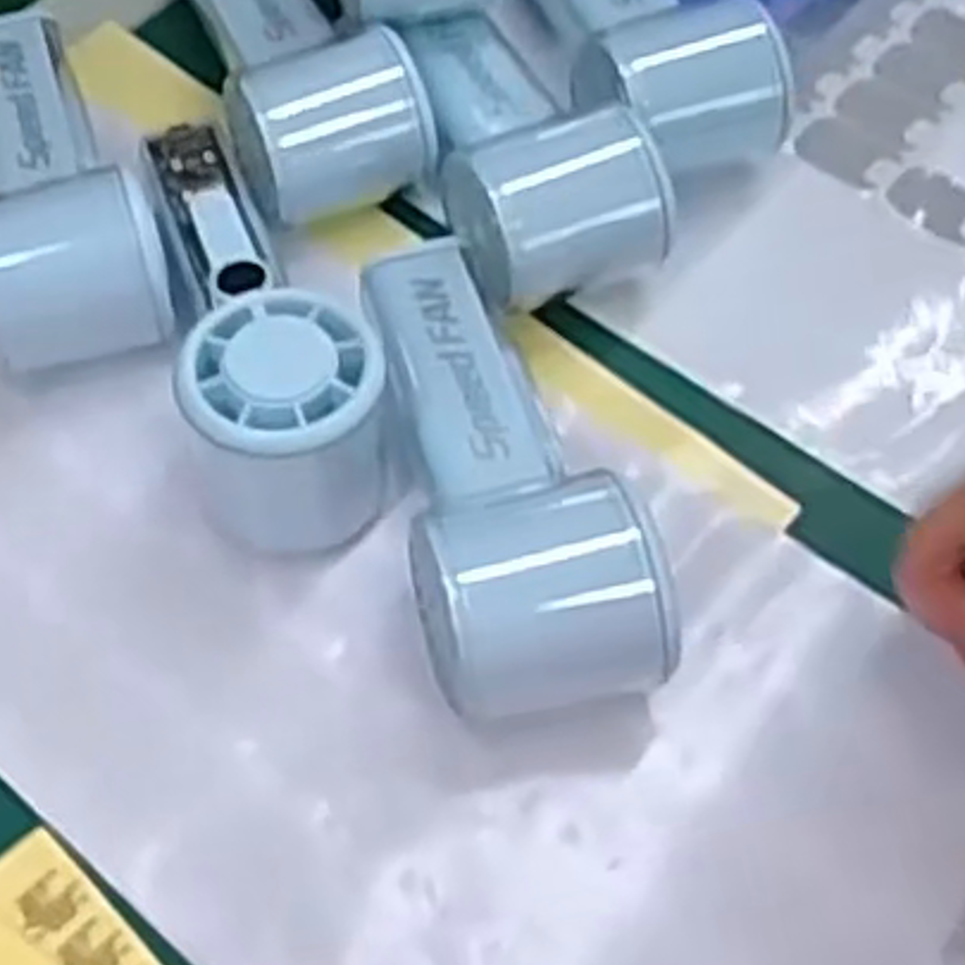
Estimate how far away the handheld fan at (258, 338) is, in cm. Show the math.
Edges: (213, 124), (263, 554)
Actual span ≈ 13.3 cm
Span in pixels = √((263 - 213)² + (554 - 124)²) = 433 px
Focal length ≈ 1450 px
Distance = focal length × actual span / span in pixels = 1450 × 13.3 / 433 = 44.5 cm
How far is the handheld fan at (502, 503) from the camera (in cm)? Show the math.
Edges: (448, 237), (557, 712)
Actual span ≈ 13.9 cm
Span in pixels = √((557 - 448)² + (712 - 237)²) = 487 px
Distance = focal length × actual span / span in pixels = 1450 × 13.9 / 487 = 41.4 cm
